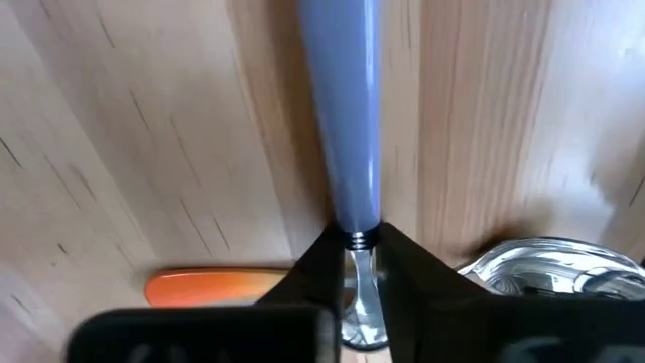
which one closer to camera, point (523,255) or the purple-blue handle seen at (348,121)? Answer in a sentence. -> It's the purple-blue handle seen at (348,121).
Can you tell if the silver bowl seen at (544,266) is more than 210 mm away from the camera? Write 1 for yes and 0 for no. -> 0
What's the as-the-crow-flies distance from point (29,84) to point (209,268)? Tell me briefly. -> Approximately 77 mm.
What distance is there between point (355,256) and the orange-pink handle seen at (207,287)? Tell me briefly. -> 65 mm or so.
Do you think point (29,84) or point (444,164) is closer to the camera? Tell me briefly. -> Point (29,84).
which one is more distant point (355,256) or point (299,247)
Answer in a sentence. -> My answer is point (299,247).
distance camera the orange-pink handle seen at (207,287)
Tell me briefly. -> Close to 125 mm.
